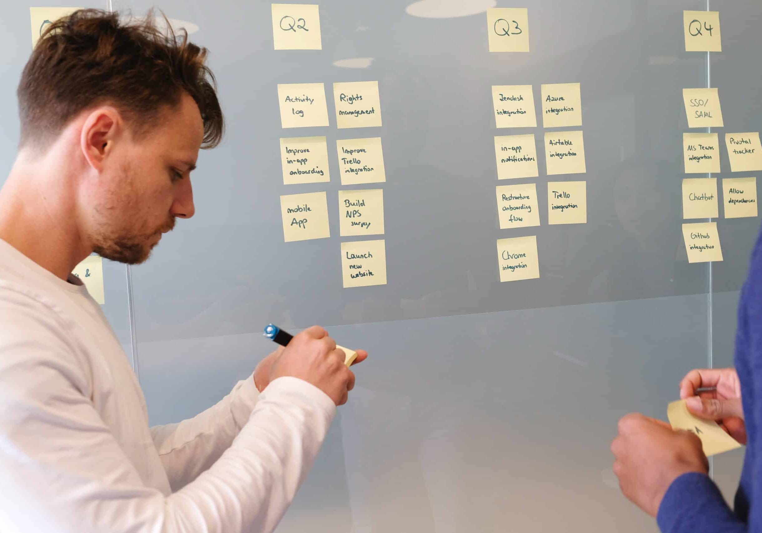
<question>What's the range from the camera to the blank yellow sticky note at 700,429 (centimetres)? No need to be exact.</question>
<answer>88 cm</answer>
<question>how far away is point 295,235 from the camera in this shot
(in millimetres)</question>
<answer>1281 mm</answer>
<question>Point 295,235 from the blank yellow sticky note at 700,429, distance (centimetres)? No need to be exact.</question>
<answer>63 cm</answer>
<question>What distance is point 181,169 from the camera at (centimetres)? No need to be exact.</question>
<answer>91 cm</answer>
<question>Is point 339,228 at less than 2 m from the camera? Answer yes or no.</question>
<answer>yes</answer>
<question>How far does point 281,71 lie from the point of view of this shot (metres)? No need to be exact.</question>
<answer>1.26 m</answer>
